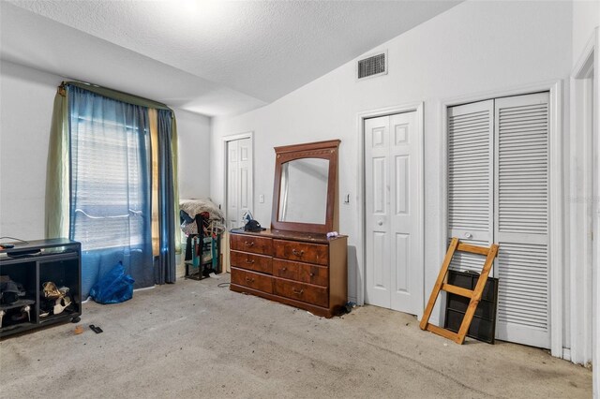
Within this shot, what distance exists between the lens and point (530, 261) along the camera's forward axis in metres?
2.39

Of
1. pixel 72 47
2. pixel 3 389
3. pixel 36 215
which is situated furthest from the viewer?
pixel 36 215

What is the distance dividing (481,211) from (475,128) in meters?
0.72

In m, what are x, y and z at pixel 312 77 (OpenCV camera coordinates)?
(0.15, -1.44, 3.53)

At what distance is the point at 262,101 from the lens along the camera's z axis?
3990 millimetres

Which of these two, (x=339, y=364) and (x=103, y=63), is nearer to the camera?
(x=339, y=364)

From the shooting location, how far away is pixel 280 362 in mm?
2131

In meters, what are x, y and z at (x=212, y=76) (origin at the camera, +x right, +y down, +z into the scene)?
(-0.95, -1.33, 3.23)

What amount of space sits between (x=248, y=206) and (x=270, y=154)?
0.88 meters

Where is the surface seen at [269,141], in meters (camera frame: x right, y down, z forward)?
(-0.41, -0.78, 4.05)

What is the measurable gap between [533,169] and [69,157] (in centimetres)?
449

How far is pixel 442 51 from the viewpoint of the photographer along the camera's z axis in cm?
272

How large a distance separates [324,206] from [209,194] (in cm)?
234

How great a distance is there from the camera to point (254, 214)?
14.0ft

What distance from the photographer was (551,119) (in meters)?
2.26

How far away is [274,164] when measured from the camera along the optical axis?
4016mm

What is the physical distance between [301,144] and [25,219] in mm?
3009

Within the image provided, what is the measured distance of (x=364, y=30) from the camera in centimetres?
280

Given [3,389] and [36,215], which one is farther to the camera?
[36,215]

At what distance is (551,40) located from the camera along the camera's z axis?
2.27 metres

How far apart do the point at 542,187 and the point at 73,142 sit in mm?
4546

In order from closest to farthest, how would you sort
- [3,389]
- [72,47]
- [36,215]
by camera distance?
1. [3,389]
2. [72,47]
3. [36,215]
